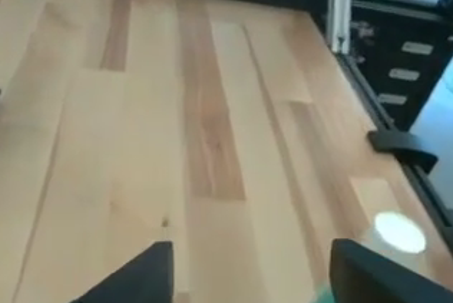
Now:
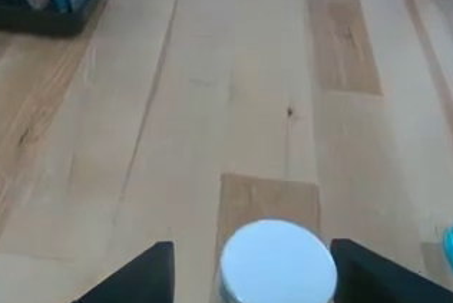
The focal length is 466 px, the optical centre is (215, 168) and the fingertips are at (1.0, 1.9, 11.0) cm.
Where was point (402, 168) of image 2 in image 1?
[261, 269]
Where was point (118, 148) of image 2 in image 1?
[4, 274]
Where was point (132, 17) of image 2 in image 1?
[19, 134]
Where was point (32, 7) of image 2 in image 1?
out of view
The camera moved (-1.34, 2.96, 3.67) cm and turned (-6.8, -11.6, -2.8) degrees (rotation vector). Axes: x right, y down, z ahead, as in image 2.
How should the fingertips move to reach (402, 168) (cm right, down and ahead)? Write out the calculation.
Match in image 1: (261, 269)
Lens distortion: small
Corrected for the turn = (261, 269) rotated by (6.8, 11.6, 2.8) degrees = (354, 220)
Shift in y = 220 - 168 = 52 px
Pixels from centre = 220 - 168 = 52 px
Depth = (focal length × move down - pixels from centre × move ahead) / shift = (466 × 2.96 - 52 × 3.67) / 52 = (1379.36 - 190.84) / 52 = 1188.52 / 52 = 22.9 cm
Right of the camera = (x - centre x) × depth / focal length = (402 - 215) × 22.9 / 466 = 9.2 cm
Down from the camera = (y - centre y) × depth / focal length = (168 - 168) × 22.9 / 466 = 0.0 cm
From the fingertips = (right, down, depth) - fingertips = (9.2, 0.0, 22.9) - (1.0, 1.9, 11.0) = (8.2, -1.9, 11.9) cm
Between the fingers? no
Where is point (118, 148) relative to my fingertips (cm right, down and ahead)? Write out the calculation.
Match in image 1: (4, 274)
Lens distortion: small
Corrected for the turn = (4, 274) rotated by (6.8, 11.6, 2.8) degrees = (109, 205)
Shift in y = 205 - 148 = 57 px
Pixels from centre = 205 - 168 = 37 px
Depth = (focal length × move down - pixels from centre × move ahead) / shift = (466 × 2.96 - 37 × 3.67) / 57 = (1379.36 - 135.79) / 57 = 1243.57 / 57 = 21.8 cm
Right of the camera = (x - centre x) × depth / focal length = (118 - 215) × 21.8 / 466 = -4.5 cm
Down from the camera = (y - centre y) × depth / focal length = (148 - 168) × 21.8 / 466 = -0.9 cm
From the fingertips = (right, down, depth) - fingertips = (-4.5, -0.9, 21.8) - (1.0, 1.9, 11.0) = (-5.5, -2.8, 10.8) cm
Between the fingers? no
